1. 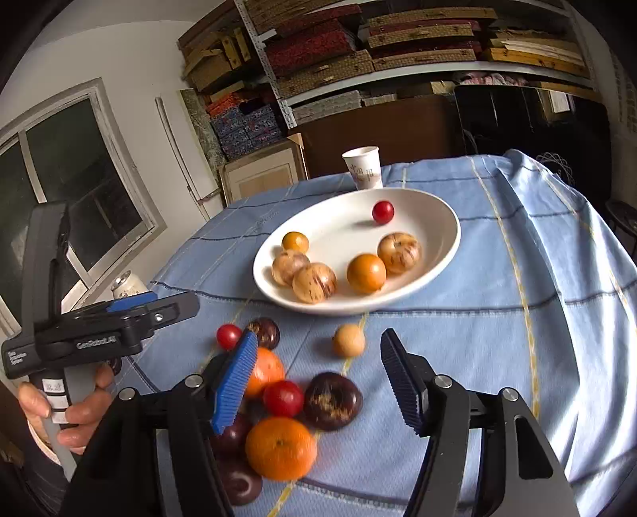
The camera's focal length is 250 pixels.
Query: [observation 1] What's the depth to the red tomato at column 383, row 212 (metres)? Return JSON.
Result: {"answer_m": 0.324}
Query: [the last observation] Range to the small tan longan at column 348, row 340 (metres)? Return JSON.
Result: {"answer_m": 0.189}
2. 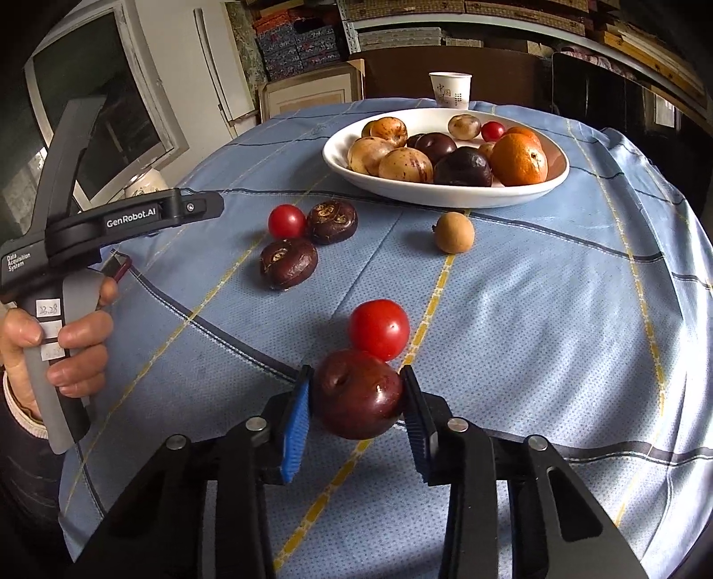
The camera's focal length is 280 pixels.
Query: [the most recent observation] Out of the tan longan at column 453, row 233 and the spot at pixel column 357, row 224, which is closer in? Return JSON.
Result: {"answer": "tan longan at column 453, row 233"}
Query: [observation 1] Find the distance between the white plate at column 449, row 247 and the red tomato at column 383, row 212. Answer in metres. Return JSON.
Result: {"answer_m": 0.128}
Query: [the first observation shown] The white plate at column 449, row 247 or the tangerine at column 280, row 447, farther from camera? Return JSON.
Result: {"answer": "white plate"}
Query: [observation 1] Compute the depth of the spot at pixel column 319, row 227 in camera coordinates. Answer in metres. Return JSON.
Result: {"answer_m": 0.381}
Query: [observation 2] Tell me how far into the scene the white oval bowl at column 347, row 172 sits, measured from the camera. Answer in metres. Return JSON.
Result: {"answer_m": 0.199}
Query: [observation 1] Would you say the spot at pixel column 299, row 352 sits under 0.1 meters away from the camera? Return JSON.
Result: {"answer": false}
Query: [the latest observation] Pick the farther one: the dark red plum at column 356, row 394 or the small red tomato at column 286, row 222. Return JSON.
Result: {"answer": "small red tomato"}
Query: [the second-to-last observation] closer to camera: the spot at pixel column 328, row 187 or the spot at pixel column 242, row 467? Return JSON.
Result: {"answer": "spot at pixel column 242, row 467"}
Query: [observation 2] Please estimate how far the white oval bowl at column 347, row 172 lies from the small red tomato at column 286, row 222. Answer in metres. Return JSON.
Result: {"answer_m": 0.063}
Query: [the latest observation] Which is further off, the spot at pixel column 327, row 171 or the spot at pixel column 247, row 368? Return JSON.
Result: {"answer": "spot at pixel column 327, row 171"}
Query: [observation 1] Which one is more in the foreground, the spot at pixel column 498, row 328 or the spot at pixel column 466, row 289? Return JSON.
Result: {"answer": "spot at pixel column 498, row 328"}
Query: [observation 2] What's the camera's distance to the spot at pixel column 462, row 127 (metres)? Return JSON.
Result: {"answer_m": 0.261}
